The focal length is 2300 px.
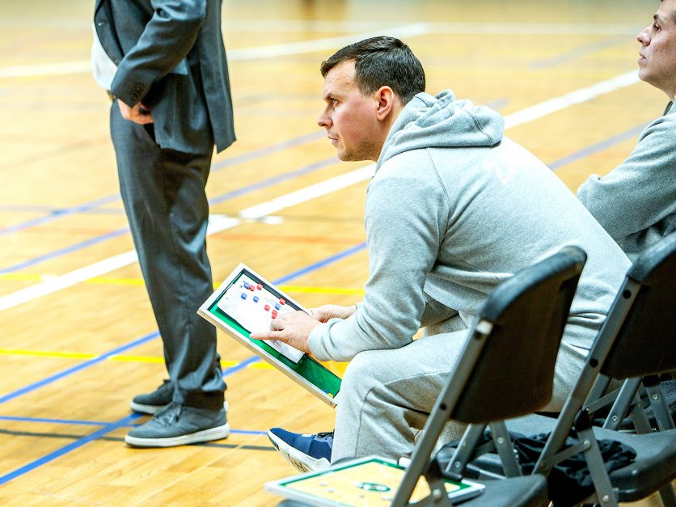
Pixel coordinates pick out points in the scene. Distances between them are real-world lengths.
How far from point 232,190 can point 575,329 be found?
10.4 meters

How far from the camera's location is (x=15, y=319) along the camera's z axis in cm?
1023

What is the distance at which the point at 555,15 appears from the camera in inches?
1506

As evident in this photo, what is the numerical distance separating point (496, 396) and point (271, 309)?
1.93 m

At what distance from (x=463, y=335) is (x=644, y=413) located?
1.44ft

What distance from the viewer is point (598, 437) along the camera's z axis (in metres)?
4.87

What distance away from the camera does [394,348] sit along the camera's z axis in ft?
16.9

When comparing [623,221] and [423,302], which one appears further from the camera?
[623,221]

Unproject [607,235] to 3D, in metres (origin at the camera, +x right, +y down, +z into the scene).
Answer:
(0.62, -0.04, 5.32)

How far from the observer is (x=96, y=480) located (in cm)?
692

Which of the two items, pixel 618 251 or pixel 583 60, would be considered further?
pixel 583 60

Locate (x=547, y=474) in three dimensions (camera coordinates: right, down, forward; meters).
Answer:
(0.41, 0.44, 4.55)

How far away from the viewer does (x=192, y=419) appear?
24.7ft

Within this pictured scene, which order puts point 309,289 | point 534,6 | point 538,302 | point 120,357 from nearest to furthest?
point 538,302 < point 120,357 < point 309,289 < point 534,6

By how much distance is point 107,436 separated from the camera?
7671mm

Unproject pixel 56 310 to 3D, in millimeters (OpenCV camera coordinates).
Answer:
(-1286, 258, 10491)

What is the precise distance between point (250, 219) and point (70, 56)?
1672 centimetres

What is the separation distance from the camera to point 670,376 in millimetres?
5876

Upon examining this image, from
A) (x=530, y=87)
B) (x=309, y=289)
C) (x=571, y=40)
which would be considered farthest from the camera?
(x=571, y=40)

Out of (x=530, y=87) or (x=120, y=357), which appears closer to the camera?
(x=120, y=357)

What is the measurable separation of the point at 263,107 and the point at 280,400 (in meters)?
14.0

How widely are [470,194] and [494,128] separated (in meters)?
0.32

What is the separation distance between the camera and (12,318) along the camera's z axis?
33.7 ft
